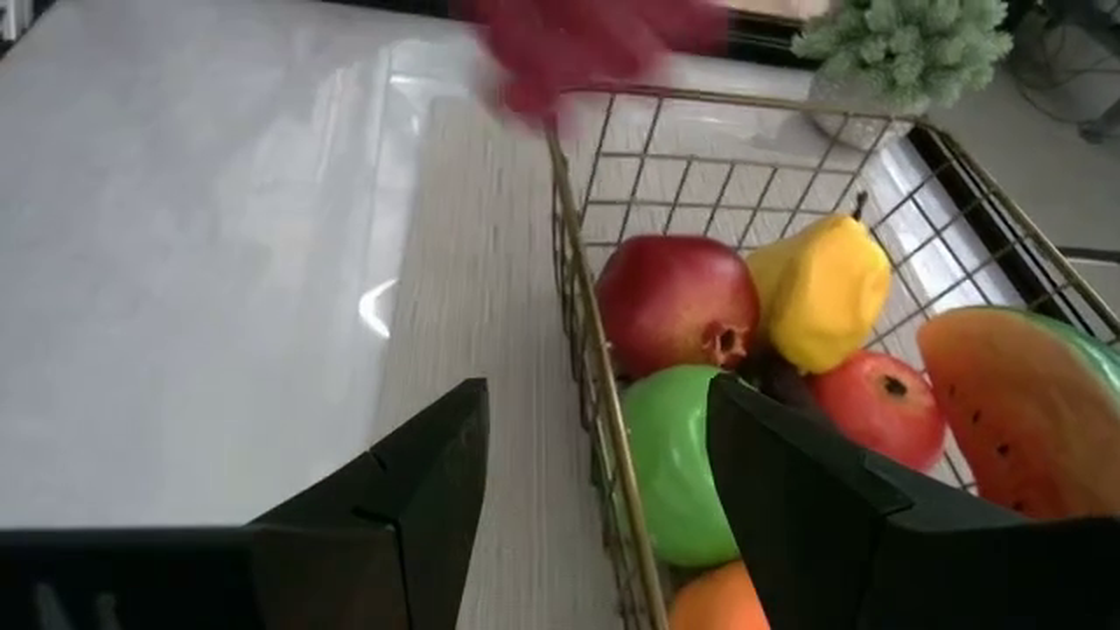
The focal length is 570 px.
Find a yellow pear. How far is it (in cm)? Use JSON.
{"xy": [821, 289], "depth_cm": 24.1}
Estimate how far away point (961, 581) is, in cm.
4.9
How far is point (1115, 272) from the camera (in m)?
1.859
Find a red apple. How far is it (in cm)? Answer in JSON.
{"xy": [679, 300], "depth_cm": 25.3}
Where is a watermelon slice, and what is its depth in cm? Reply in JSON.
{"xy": [1019, 399], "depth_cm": 21.0}
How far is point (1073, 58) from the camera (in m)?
2.777
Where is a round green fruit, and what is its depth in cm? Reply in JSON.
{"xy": [674, 455], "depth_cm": 21.3}
